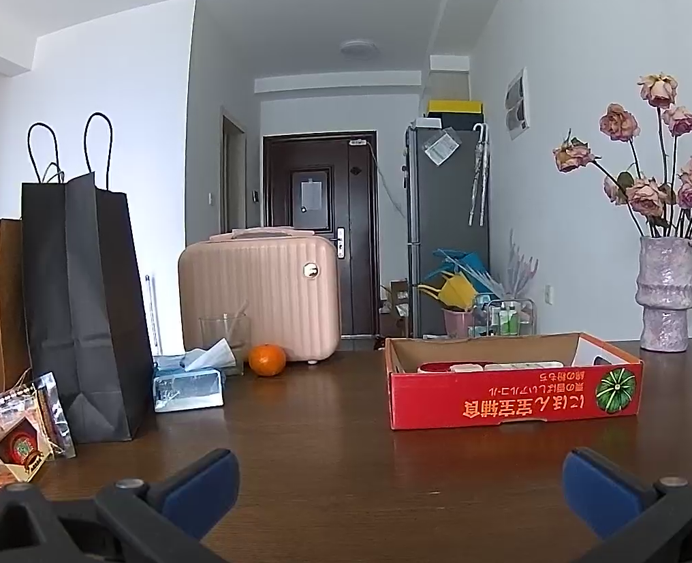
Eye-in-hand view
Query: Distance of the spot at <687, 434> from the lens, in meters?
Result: ~0.474 m.
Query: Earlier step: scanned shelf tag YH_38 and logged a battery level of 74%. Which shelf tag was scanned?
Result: The scanned shelf tag was YH_38.
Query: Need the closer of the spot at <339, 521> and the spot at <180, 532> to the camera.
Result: The spot at <180, 532>.
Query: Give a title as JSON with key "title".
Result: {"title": "Tabletop Items in a Home Near the Front Door"}
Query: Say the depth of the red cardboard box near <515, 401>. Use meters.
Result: ~0.566 m.
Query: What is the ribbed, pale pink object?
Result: It is a suitcase.
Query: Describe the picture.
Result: A gripper faces a brown table holding bags, a small case, a fruit, an open box and a vase of flowers, with a dark door and a fridge behind.
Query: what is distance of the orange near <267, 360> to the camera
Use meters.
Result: ~0.851 m.
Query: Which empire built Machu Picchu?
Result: The Inca Empire
